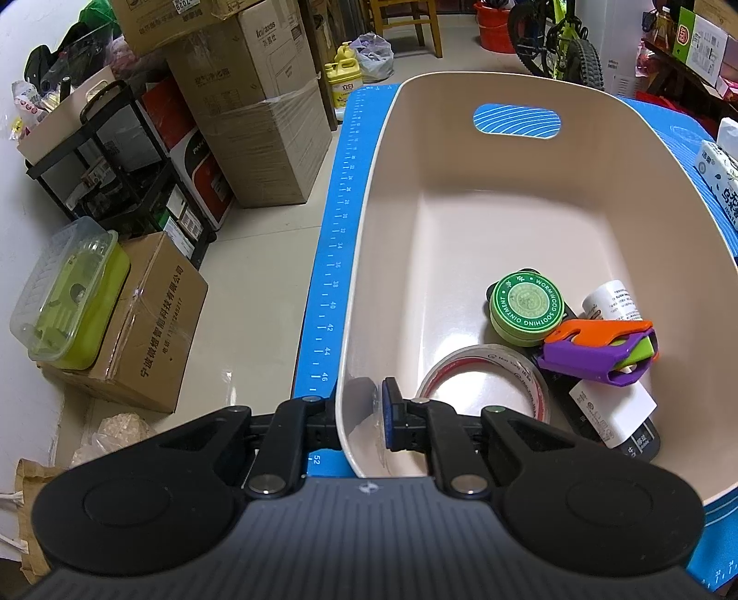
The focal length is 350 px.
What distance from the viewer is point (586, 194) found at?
0.27 meters

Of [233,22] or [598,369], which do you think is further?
[233,22]

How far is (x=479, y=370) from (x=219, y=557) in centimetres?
20.0

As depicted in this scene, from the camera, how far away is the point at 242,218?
1047mm

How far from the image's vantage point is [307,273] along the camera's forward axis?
876mm

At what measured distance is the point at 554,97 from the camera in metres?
0.22

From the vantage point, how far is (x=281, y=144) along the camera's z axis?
0.84 m

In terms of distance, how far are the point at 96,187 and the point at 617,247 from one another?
1.08m

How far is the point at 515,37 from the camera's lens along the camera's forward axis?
118.0 cm

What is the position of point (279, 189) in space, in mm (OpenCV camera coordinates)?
(-272, -342, 985)

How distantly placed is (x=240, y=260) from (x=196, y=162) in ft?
1.09

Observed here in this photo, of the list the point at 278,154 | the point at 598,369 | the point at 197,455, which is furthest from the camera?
the point at 278,154

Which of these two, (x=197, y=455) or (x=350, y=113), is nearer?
(x=197, y=455)

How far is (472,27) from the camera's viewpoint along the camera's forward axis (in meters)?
1.89

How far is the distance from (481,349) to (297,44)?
3.386 ft

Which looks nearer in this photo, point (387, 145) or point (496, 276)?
point (387, 145)

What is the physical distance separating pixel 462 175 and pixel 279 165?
2.450 feet

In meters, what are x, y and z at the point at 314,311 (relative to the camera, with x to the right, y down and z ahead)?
(-0.043, 0.008, 0.268)

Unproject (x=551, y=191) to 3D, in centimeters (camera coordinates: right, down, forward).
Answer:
(17.4, -10.5, 28.4)

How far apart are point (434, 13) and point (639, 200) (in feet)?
6.09

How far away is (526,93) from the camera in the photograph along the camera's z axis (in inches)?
8.89

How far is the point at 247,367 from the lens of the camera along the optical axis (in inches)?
30.07

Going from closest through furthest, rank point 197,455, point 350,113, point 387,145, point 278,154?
1. point 197,455
2. point 387,145
3. point 350,113
4. point 278,154
